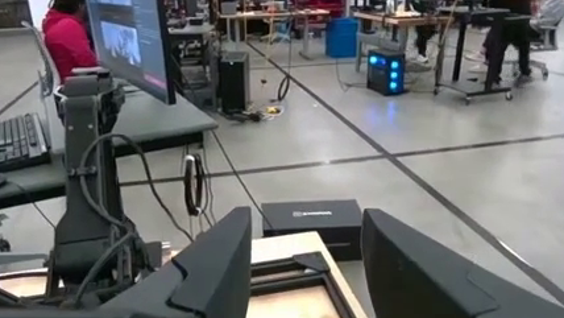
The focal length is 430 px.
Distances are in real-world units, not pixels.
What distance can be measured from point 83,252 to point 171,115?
0.920m

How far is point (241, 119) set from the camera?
4470mm

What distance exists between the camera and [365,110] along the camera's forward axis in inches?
187.61

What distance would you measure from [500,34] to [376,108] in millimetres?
1580

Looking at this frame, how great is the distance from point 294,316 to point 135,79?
0.802 meters

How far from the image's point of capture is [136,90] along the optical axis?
5.230 ft

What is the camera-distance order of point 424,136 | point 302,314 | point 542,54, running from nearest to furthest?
point 302,314 → point 424,136 → point 542,54

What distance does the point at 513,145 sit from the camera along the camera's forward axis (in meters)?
3.856

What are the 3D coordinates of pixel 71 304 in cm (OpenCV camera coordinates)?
(-21.5, 14.8, 43.0)

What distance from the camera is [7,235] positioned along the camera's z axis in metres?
2.487

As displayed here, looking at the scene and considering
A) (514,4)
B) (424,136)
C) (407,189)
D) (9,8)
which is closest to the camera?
(407,189)

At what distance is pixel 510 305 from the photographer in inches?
2.45

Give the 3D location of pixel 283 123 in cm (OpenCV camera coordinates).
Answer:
(1.4, -36.7, 441.2)

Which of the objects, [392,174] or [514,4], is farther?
[514,4]

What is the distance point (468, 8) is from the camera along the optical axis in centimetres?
472.7

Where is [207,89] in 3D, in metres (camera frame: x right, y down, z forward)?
(-0.836, -0.780, 4.741)

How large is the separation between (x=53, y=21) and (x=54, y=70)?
14.48 inches

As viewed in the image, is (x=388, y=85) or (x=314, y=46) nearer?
(x=388, y=85)

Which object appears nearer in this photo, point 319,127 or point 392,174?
point 392,174

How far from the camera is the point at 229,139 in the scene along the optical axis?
399.6 centimetres

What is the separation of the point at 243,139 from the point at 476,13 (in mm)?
2912

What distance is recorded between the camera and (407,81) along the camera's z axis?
5.573m

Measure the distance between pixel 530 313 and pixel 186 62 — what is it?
17.492 feet
